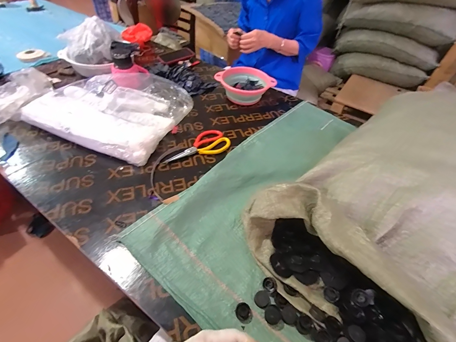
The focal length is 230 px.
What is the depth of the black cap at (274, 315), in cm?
42.6
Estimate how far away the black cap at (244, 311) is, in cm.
42.6
